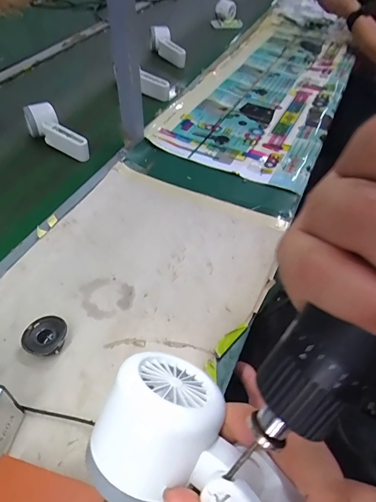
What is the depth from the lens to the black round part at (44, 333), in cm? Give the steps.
Edges: (21, 336), (65, 336)
Real span across the line of sight ≈ 5.3 cm
Span in the image = 65 - 21 = 44 px
Focal length ≈ 350 px
Depth = focal length · real span / span in the image = 350 · 5.3 / 44 = 42.2 cm
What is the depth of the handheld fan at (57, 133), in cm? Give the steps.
Edges: (26, 105), (84, 162)
Real span across the line of sight ≈ 16.0 cm
Span in the image = √((84 - 26)² + (162 - 105)²) = 81 px
Depth = focal length · real span / span in the image = 350 · 16.0 / 81 = 69.1 cm
